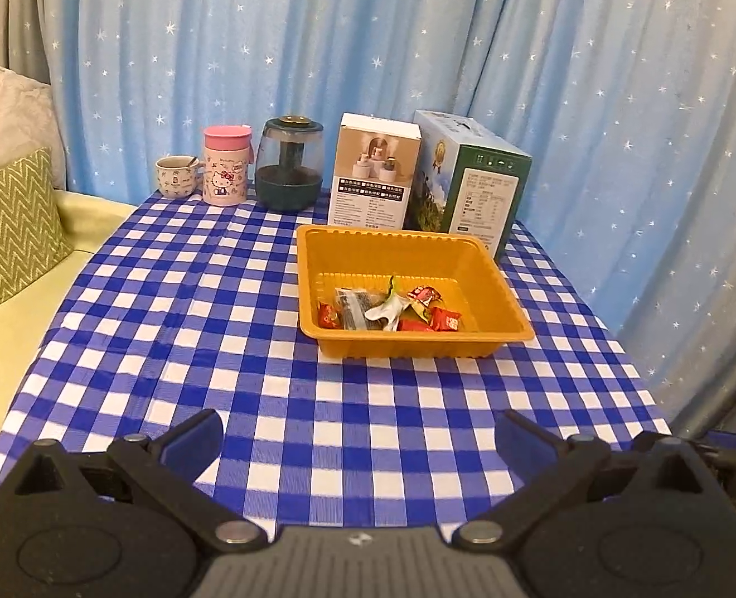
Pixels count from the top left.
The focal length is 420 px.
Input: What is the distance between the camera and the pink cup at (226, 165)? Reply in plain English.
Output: I'd estimate 27.2 inches.
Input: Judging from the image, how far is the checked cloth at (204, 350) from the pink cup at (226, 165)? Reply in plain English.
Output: Just about 15.5 inches.
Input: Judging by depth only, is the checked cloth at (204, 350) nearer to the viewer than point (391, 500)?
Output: no
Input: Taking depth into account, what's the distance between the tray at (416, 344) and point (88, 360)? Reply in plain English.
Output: Just about 14.8 inches.
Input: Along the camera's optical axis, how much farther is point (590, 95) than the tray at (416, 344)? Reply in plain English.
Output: Point (590, 95) is 11.7 inches farther back.
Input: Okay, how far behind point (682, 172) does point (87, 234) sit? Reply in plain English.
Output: The gap is 10.6 inches.
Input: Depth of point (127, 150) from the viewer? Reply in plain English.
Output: 42.5 inches or so.
